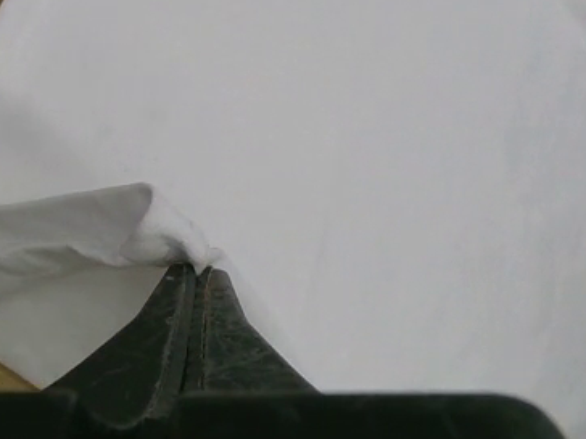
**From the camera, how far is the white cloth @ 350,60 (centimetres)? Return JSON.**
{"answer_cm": 30.4}

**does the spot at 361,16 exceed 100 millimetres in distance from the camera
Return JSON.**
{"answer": true}

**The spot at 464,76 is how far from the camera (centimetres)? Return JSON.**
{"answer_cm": 34.9}

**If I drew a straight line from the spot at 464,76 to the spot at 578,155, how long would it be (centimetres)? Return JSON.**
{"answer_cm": 10.3}

